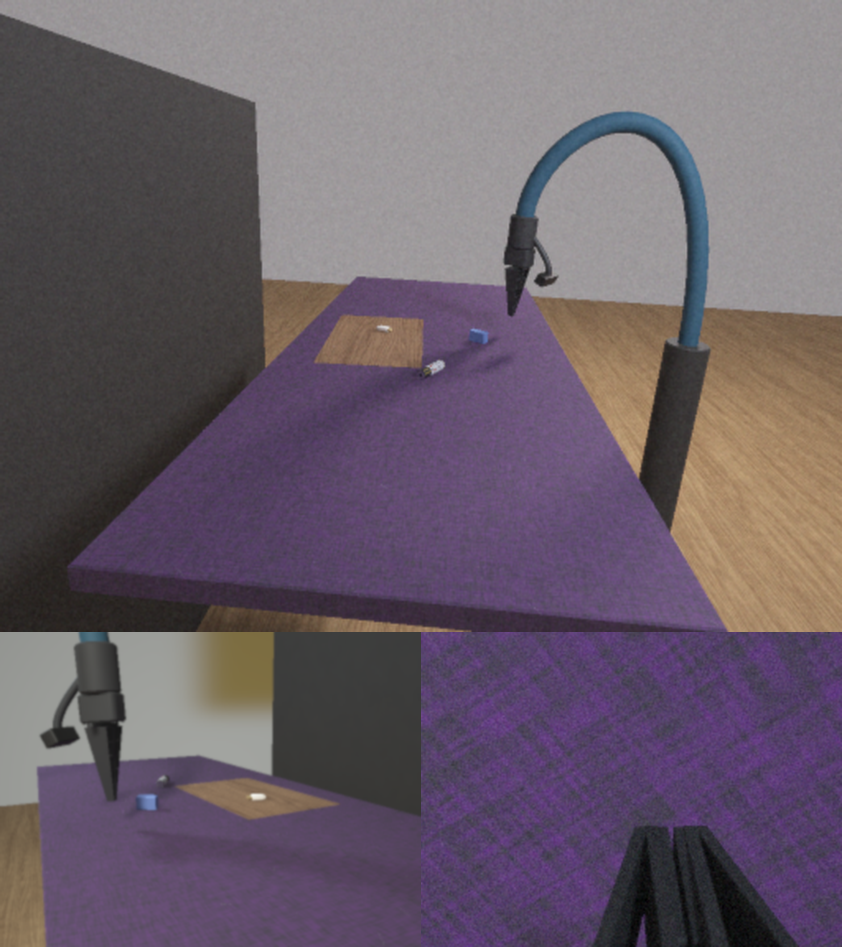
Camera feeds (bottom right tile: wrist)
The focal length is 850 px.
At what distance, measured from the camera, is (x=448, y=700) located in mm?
140

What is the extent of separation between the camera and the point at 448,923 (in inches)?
6.52

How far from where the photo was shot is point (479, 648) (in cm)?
13.5

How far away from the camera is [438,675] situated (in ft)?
0.451

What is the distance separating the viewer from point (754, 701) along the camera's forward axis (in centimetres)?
14.2

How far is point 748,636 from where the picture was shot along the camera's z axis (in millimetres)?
135

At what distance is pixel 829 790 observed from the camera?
15.1 centimetres
